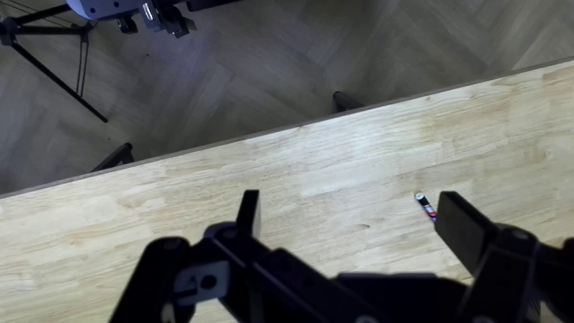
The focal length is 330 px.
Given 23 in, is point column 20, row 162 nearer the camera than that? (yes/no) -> no
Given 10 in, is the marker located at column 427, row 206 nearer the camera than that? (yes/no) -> no
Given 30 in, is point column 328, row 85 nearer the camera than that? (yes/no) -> no
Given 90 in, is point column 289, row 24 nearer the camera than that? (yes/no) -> yes
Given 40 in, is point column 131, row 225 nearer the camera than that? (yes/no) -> yes
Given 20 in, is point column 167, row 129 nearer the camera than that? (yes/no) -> no
